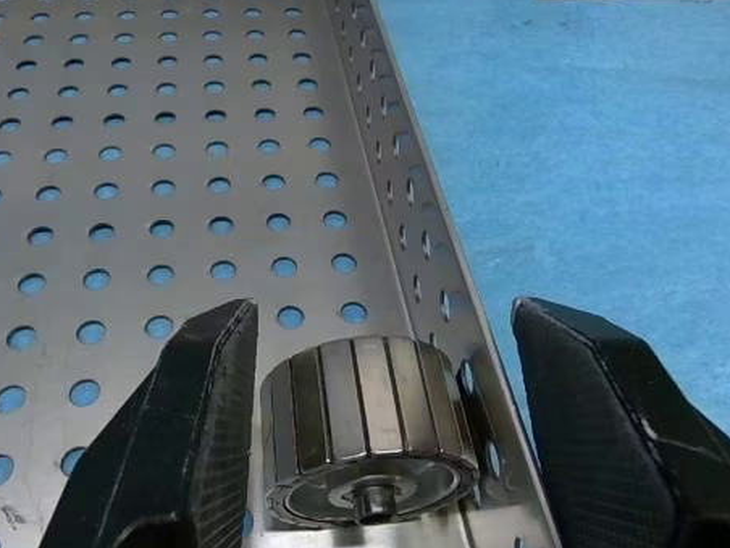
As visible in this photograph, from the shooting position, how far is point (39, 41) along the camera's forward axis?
0.694ft

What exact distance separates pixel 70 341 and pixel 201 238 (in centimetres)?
4.3

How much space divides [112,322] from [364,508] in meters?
0.076

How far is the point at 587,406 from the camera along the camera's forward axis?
80 millimetres

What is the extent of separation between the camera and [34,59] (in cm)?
20.5

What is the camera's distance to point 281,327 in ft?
0.506

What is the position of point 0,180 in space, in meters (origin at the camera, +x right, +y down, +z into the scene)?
(-0.104, -0.027, 0.171)

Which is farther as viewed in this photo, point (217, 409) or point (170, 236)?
point (170, 236)

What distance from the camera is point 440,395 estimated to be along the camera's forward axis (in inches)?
4.45

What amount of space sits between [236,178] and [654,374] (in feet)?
0.436

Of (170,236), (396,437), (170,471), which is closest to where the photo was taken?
(170,471)

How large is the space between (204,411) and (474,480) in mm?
64

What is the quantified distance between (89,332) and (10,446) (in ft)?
0.100

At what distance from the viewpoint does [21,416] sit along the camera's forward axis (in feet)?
0.434

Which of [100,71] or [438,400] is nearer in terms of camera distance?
[438,400]

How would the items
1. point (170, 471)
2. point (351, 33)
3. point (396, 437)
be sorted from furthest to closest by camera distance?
point (351, 33), point (396, 437), point (170, 471)

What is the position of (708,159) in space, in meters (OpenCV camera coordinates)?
(0.113, -0.038, 0.218)

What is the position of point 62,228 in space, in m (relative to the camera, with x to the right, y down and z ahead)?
(-0.081, -0.012, 0.164)

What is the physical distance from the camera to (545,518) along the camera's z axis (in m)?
0.092

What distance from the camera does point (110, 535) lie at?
0.058 meters

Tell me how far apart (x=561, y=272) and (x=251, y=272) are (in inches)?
3.34

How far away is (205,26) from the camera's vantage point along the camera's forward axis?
225mm

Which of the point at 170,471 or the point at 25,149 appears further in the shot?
the point at 25,149
